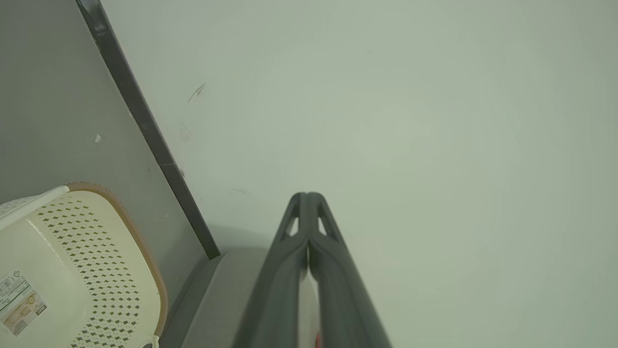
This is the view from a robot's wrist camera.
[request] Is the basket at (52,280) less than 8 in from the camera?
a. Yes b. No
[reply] b.
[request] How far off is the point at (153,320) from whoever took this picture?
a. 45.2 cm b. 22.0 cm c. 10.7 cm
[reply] a.
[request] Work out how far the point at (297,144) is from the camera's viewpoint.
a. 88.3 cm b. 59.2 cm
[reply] b.
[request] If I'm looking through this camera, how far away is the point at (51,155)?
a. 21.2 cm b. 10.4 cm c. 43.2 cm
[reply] c.
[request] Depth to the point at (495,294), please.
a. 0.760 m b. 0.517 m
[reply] a.
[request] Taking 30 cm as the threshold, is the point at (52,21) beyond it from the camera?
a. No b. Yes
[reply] b.
